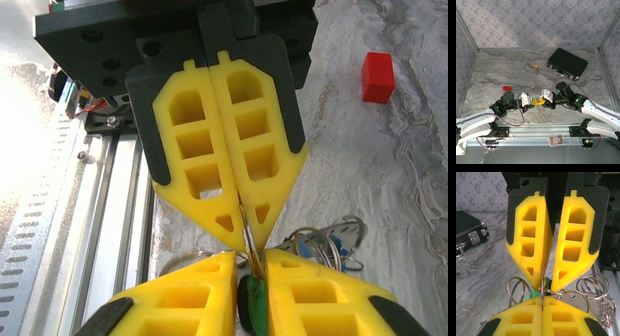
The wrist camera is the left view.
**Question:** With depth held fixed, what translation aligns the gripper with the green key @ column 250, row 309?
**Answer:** 0.000 meters left, 0.007 meters down

